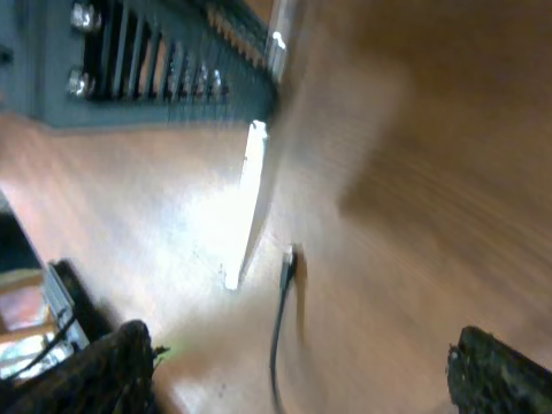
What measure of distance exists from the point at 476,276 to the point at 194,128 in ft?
0.826

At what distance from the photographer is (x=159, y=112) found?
13.2 cm

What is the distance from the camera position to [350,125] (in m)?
0.231

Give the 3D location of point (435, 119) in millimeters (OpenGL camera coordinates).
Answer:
(87, 48, -196)

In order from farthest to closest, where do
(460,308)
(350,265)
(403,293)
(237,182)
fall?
(237,182) → (350,265) → (403,293) → (460,308)

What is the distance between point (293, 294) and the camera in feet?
0.873

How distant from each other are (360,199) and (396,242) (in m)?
0.034

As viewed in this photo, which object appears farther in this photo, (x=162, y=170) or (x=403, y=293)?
(x=162, y=170)

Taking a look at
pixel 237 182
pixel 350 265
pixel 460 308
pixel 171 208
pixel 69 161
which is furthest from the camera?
pixel 69 161

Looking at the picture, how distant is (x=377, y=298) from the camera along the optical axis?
0.729 feet

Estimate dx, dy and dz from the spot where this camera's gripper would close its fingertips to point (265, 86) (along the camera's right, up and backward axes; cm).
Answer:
(-1.1, 7.5, -3.2)

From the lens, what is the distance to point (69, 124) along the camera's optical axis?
0.131 metres

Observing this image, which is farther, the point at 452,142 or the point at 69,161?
the point at 69,161

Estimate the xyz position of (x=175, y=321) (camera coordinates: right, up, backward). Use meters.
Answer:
(-0.096, -0.110, -0.367)

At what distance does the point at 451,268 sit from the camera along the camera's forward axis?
0.631 feet

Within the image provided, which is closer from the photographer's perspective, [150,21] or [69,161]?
[150,21]

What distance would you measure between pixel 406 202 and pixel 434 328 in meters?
0.071

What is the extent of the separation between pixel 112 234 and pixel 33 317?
65.48 inches

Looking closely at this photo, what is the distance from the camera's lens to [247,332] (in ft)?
0.981

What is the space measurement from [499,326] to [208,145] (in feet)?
0.813

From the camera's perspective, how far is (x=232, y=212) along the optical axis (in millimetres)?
305

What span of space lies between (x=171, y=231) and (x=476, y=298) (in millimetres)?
270

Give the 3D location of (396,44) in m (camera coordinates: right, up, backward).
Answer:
(0.069, 0.094, -0.209)

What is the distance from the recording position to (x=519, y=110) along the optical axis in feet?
0.554

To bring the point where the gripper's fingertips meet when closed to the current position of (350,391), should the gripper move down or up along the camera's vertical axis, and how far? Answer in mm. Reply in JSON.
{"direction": "down", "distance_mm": 85}

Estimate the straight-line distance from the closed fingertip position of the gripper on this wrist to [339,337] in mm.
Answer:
159

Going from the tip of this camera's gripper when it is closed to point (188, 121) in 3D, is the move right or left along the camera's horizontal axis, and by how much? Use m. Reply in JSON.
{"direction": "left", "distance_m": 0.039}
